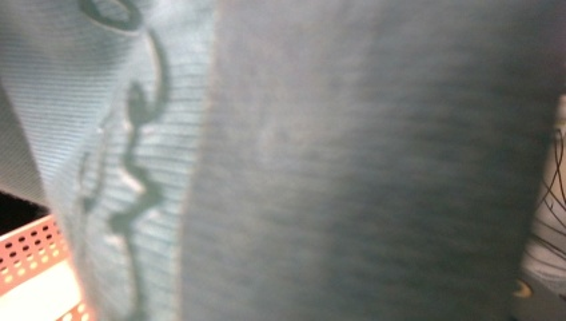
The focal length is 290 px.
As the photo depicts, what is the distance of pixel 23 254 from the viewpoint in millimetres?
422

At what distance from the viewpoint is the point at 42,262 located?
445 millimetres

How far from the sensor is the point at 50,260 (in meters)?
0.45

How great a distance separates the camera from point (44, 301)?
0.40 metres

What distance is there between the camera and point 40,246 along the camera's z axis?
0.44 meters

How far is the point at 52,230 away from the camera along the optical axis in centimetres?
45.1
